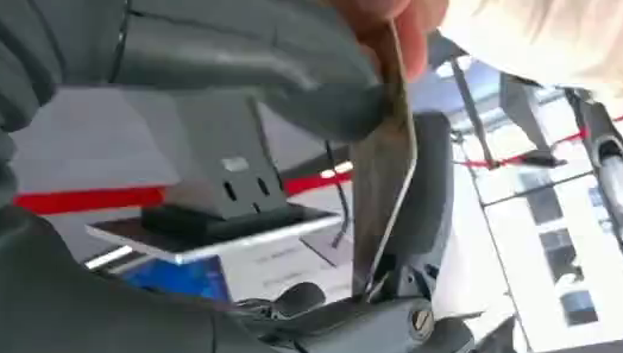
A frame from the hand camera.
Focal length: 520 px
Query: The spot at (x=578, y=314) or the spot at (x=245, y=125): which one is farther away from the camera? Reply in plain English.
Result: The spot at (x=578, y=314), it's more distant.
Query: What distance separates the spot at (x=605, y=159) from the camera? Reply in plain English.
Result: Estimated at 1.51 m.
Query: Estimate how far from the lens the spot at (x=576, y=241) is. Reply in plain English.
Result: It's 4.54 m away.
